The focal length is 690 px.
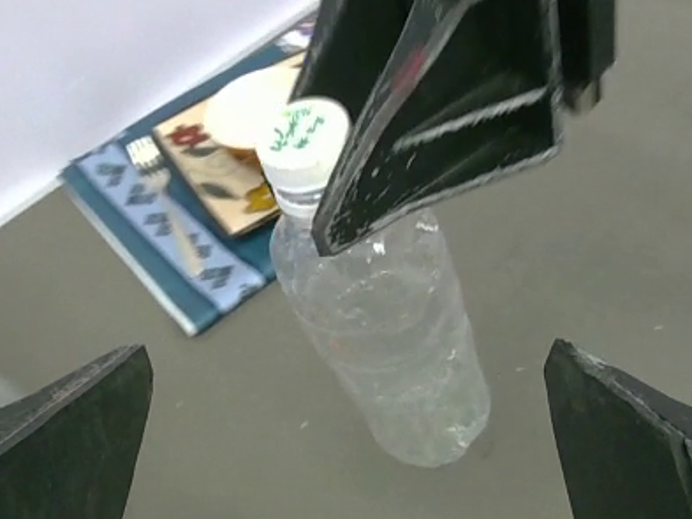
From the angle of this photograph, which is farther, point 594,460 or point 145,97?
point 145,97

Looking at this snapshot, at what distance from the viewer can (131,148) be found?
74.7cm

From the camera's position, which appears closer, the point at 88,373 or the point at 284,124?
the point at 88,373

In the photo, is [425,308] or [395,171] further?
[425,308]

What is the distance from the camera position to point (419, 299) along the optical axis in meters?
0.241

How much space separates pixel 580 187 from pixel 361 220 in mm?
472

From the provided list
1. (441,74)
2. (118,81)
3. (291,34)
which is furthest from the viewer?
(291,34)

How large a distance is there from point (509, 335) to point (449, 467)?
4.69 inches

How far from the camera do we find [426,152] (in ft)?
0.669

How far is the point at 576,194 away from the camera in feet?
2.044

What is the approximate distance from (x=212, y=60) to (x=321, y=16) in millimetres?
682

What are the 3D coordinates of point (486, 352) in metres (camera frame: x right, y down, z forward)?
(0.110, 0.073, 0.538)

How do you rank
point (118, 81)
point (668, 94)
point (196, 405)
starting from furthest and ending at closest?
1. point (118, 81)
2. point (668, 94)
3. point (196, 405)

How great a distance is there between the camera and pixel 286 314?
0.592m

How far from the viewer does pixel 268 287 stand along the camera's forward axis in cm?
61.3

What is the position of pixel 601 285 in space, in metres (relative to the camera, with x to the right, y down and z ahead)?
(0.207, 0.022, 0.559)

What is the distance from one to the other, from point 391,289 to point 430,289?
1.7cm

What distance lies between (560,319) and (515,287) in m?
0.046

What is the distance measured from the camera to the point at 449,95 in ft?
0.647

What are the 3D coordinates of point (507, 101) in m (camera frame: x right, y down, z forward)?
(0.047, -0.046, 0.201)

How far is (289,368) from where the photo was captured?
0.558 m

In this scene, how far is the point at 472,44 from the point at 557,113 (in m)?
0.035

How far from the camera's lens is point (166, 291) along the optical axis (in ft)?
2.051
